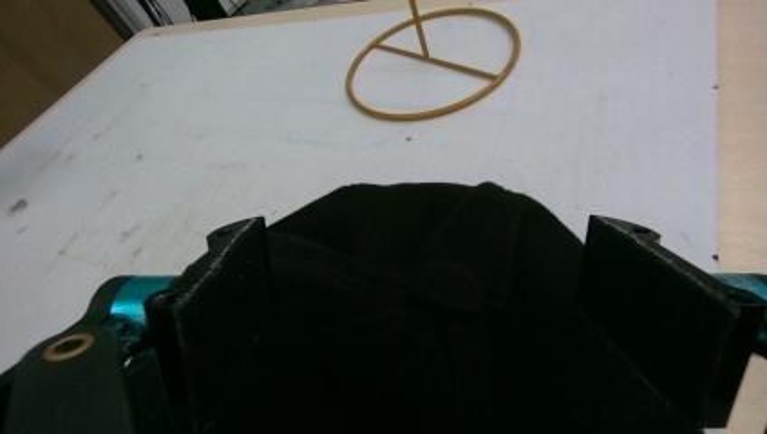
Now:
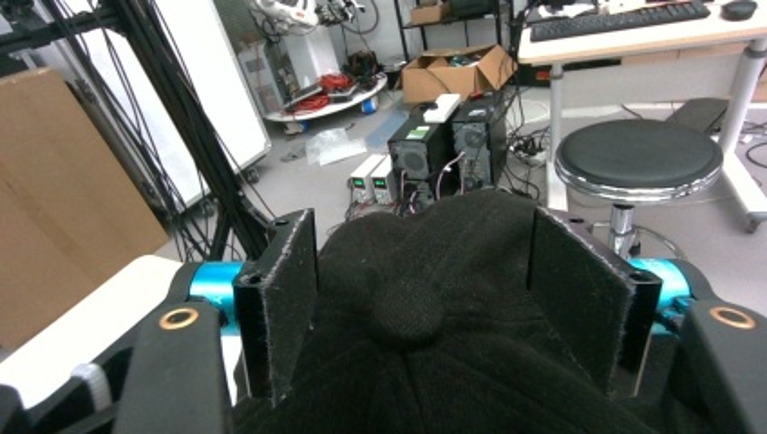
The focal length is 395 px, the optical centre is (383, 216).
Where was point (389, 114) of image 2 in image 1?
out of view
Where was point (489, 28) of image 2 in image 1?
out of view
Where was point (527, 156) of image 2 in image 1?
out of view
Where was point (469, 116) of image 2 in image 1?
out of view
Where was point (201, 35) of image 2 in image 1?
out of view
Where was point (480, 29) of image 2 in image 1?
out of view
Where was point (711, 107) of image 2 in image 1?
out of view
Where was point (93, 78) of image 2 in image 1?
out of view
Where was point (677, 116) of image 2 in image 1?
out of view
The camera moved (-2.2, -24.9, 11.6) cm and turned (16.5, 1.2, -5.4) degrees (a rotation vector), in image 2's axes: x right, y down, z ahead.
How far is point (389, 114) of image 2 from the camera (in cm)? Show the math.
Same point in image 1: out of view, so can't triangulate
Estimated depth ≈ 272.0 cm
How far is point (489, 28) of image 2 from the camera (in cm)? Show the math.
Same point in image 1: out of view, so can't triangulate
Estimated depth ≈ 269.7 cm
